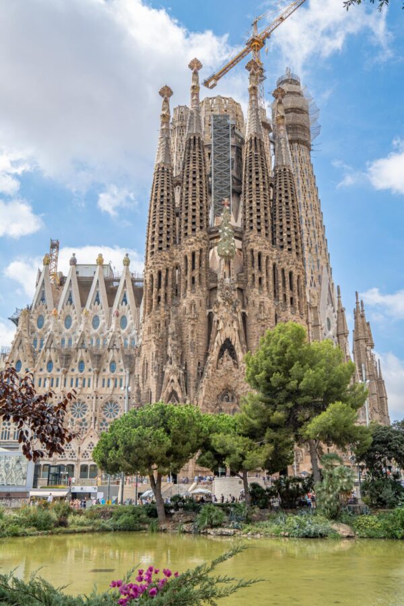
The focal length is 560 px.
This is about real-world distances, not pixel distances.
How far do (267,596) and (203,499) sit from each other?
1942 centimetres

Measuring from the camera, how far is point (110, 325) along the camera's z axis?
72000 millimetres

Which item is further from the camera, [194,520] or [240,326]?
[240,326]

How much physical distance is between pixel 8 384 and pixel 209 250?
48828mm

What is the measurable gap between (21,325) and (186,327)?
24585 millimetres

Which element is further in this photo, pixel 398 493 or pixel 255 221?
pixel 255 221

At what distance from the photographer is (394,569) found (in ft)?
46.3

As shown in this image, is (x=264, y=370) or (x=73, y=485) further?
(x=73, y=485)

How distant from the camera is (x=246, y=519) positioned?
24875mm

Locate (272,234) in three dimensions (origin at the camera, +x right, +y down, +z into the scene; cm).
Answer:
(716, -695, 5697)

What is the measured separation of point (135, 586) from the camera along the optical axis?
6.74 metres

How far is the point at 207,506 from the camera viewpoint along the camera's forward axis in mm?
24797

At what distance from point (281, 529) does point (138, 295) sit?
57338mm

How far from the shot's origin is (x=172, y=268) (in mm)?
54781

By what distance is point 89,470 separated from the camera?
191 feet

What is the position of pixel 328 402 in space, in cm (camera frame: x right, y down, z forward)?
(635, 499, 2814)

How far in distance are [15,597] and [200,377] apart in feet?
143

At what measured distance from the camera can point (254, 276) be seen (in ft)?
176

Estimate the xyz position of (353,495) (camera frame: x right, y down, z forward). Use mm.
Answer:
(8467, 10806, 31359)

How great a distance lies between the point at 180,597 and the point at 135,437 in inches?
787

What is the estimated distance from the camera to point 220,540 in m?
21.1

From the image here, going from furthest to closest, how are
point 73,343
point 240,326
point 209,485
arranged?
point 73,343
point 240,326
point 209,485

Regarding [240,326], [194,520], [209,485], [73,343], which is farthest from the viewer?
[73,343]
